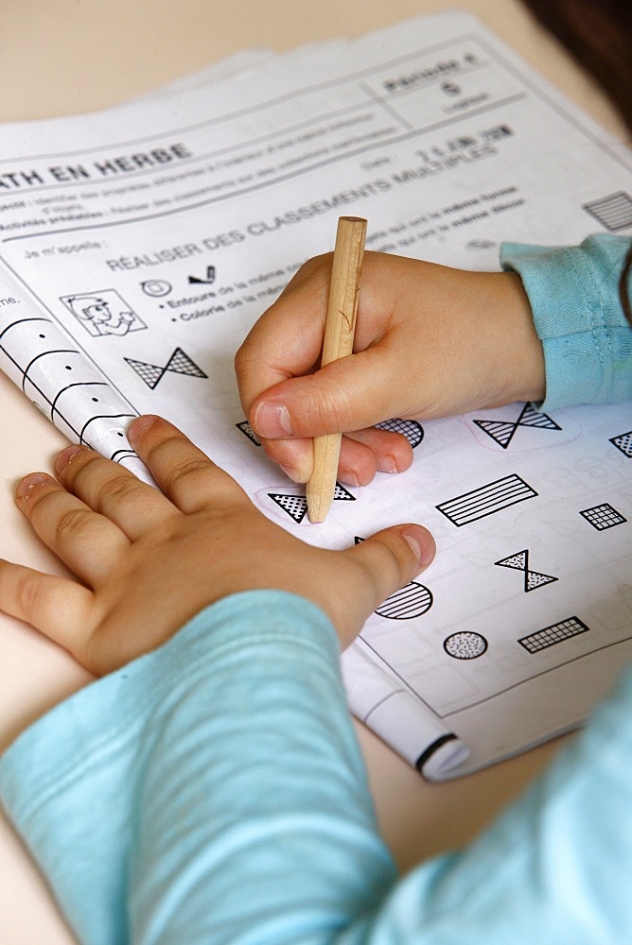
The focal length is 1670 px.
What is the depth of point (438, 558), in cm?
45.5
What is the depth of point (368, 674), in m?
0.423
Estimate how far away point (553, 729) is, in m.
0.414
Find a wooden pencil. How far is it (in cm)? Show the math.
Location: (337, 350)
Opposite edges: (317, 520), (354, 216)
Size in pixels = √((354 - 317)² + (520 - 216)²) = 306 px
Actual size ≈ 8.3 cm
Depth = focal length · actual size / size in pixels = 1670 · 8.3 / 306 = 45.3 cm
